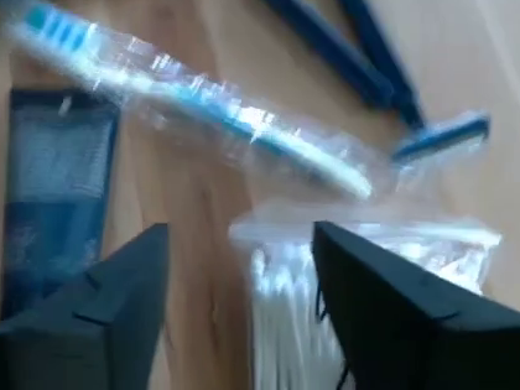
Report the horizontal and vertical correction that brings the gripper in line with the wrapped toothbrush at 202,105. Answer in mm. Return JSON. Positive means right and down.

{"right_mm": -14, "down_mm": -21}

Where's the swab packet at 287,303 relative to the claw, left or right? Return JSON.

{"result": "right"}

Going 30 millimetres along the direction the fingers point: short of the wrapped toothbrush at 202,105 still? Return JSON.

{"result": true}

Up or down relative to the camera picture to get the arm pointing at the swab packet at 287,303? Return JSON.

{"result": "down"}

